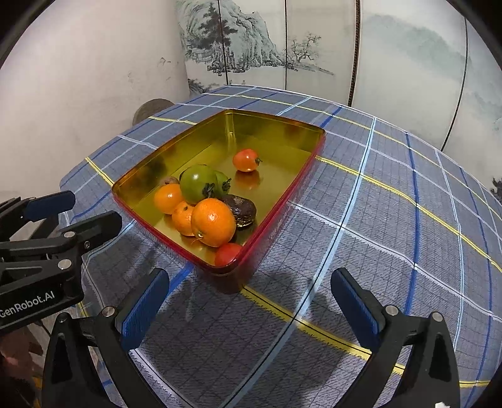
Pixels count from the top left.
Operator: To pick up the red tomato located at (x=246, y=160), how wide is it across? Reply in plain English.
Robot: That'd be about 3.2 cm.
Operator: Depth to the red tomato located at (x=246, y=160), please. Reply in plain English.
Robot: 23.8 cm or so.
